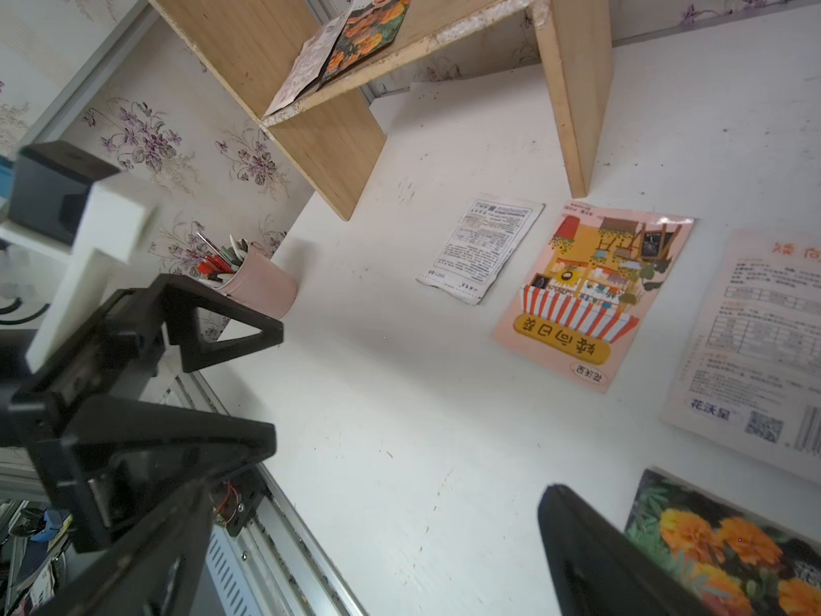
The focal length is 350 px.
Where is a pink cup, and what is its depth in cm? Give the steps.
Pixel: (259, 287)
Edge pixels: (238, 270), (289, 308)
Size in pixels = √((289 - 238)² + (308 - 270)²) = 64 px
Actual size ≈ 10.9 cm
Distance from the camera = focal length · actual size / size in pixels = 350 · 10.9 / 64 = 59.6 cm
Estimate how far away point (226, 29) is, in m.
0.451
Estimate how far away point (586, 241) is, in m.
0.365
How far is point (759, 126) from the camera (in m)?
0.324
